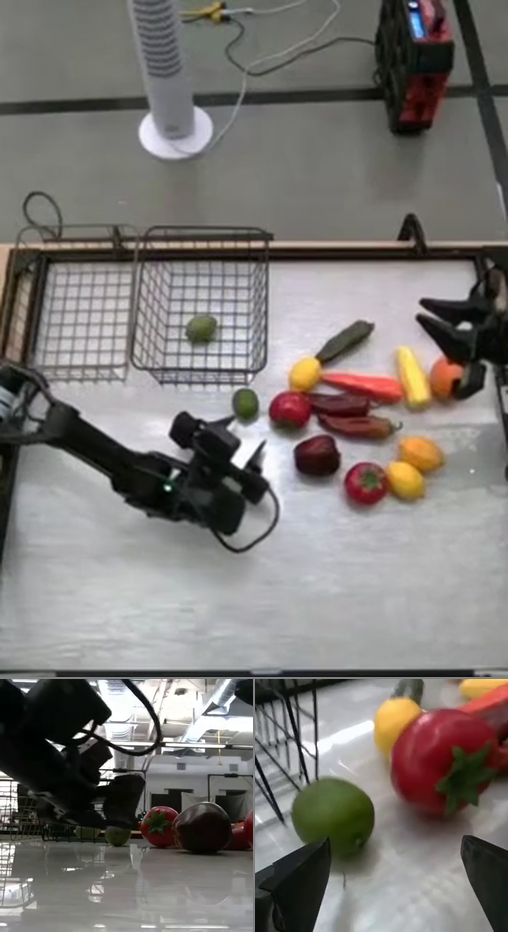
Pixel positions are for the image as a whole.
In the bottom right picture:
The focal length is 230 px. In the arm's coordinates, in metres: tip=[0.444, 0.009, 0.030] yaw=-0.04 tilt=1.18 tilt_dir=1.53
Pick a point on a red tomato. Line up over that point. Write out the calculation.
Red tomato: at (443, 759)
Going straight down, the gripper lands at: (392, 886)
Offset right in the picture ≈ 0.029 m
Offset up in the picture ≈ 0.047 m
Picture right, in the arm's axes = (cos(yaw), sin(yaw)) = (cos(-0.04), sin(-0.04)) = (0.999, -0.040)
Picture up, in the arm's axes = (-sin(yaw), cos(yaw)) = (0.040, 0.999)
Move = offset right × picture right + offset up × picture up = 0.029 × (0.999, -0.040) + 0.047 × (0.040, 0.999) = (0.031, 0.046) m
Goal = tip + move = (0.444, 0.009) + (0.031, 0.046) = (0.475, 0.055) m
Distance to move = √(0.031² + 0.046²) = 0.055 m
Lined up before the move (within 0.02 m)? 0.055 ≥ 0.02, so no
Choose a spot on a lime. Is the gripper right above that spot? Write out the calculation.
Lime: at (332, 815)
Going straight down, the gripper lands at: (392, 886)
Offset right in the picture ≈ -0.034 m
Offset up in the picture ≈ 0.020 m
Picture right, in the arm's axes = (cos(yaw), sin(yaw)) = (cos(-0.04), sin(-0.04)) = (0.999, -0.040)
Picture up, in the arm's axes = (-sin(yaw), cos(yaw)) = (0.040, 0.999)
Move = offset right × picture right + offset up × picture up = -0.034 × (0.999, -0.040) + 0.020 × (0.040, 0.999) = (-0.033, 0.021) m
Goal = tip + move = (0.444, 0.009) + (-0.033, 0.021) = (0.411, 0.030) m
Distance to move = √((-0.033)² + 0.021²) = 0.039 m
Lined up (within 0.02 m)? 0.039 ≥ 0.02, so no
